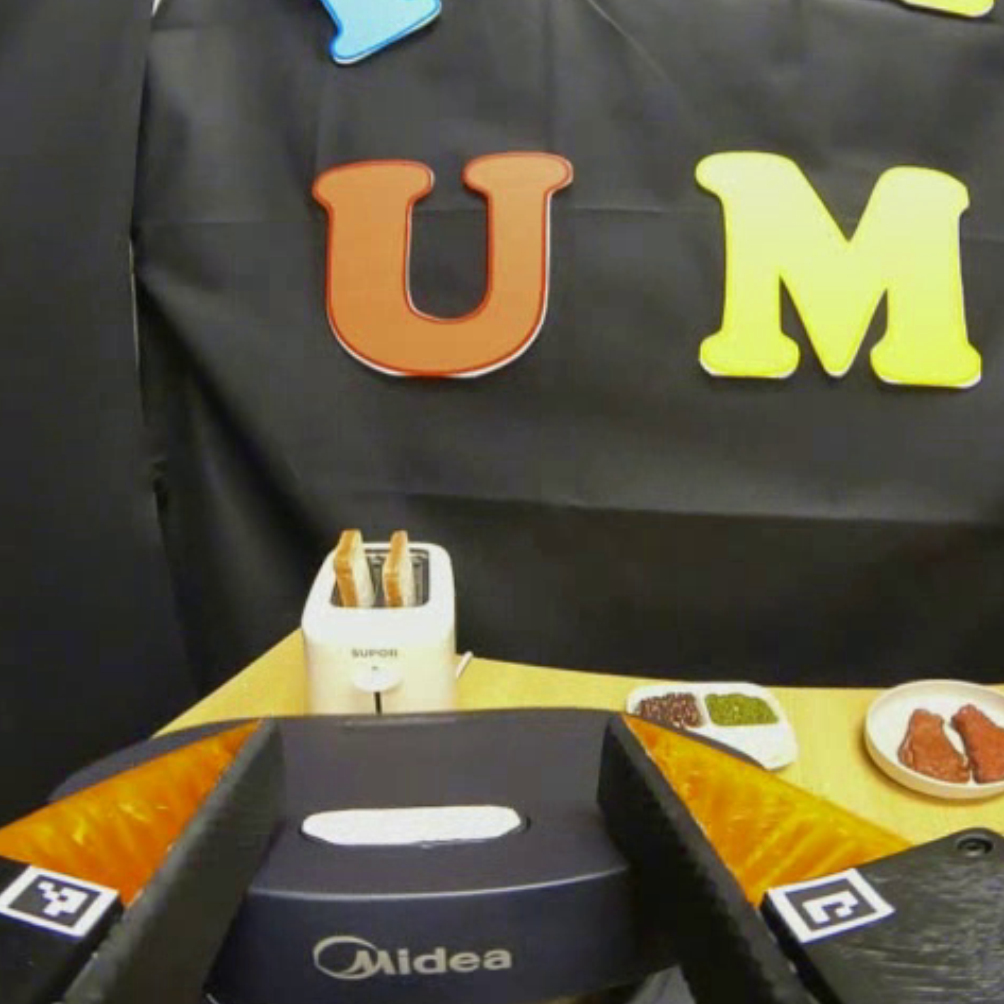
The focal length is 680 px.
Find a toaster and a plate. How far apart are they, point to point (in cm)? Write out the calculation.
Toaster: at (381, 629), depth ≈ 48.3 cm
Plate: at (956, 739), depth ≈ 45.6 cm
Offset in the image plane ≈ 54.2 cm
Depth offset = 48.3 - 45.6 = 2.7 cm
Distance = √(offset in the image plane² + depth offset²) = √(54.2² + 2.7²) = 54.3 cm
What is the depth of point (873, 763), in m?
0.464
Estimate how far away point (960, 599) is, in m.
0.633
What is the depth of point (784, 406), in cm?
67.0
